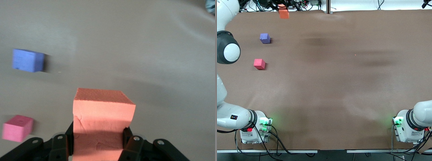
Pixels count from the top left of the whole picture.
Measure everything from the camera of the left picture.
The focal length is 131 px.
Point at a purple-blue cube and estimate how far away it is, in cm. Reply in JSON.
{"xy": [28, 60], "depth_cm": 37.8}
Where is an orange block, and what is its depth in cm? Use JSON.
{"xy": [102, 113], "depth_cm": 12.1}
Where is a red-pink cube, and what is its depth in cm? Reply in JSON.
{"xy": [17, 127], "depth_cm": 42.0}
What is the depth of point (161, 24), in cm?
42.4
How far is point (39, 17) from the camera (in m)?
0.406
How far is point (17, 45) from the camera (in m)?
0.422
